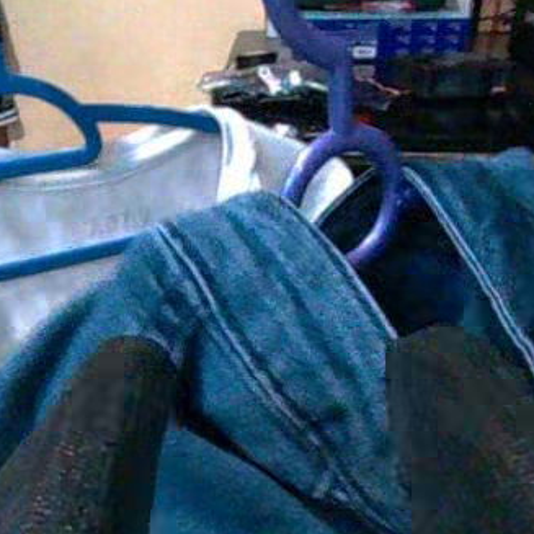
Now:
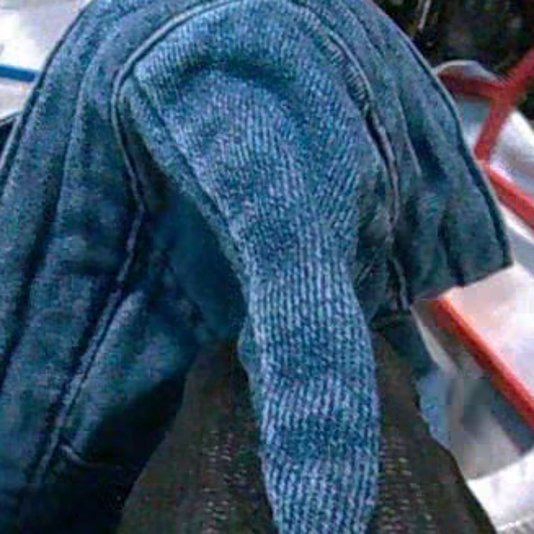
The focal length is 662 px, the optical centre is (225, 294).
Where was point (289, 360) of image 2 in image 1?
moved
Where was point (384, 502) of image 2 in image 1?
on the gripper
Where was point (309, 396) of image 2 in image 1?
moved
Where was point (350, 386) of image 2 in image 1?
moved
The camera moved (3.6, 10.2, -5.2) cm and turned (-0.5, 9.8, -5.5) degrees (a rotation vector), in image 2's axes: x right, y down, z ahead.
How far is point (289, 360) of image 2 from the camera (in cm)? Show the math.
In image 1: it moved, so can't triangulate
Depth: about 6.8 cm
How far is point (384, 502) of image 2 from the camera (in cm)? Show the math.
In image 1: it moves with the camera, so can't triangulate
Depth: about 6.2 cm
